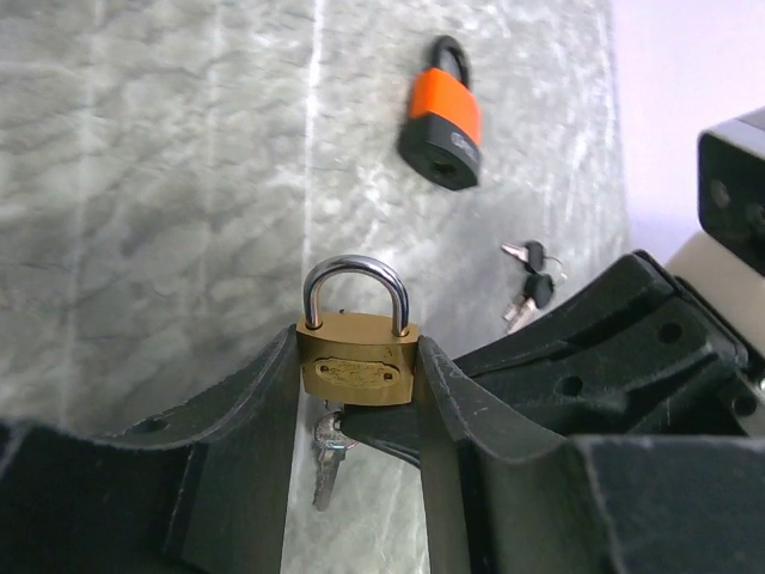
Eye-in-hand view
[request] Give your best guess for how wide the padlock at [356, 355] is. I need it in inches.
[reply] Approximately 1.5 inches
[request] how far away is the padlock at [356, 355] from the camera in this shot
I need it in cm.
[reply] Approximately 14.3 centimeters
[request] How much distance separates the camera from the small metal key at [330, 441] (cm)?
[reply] Approximately 17.8 centimeters
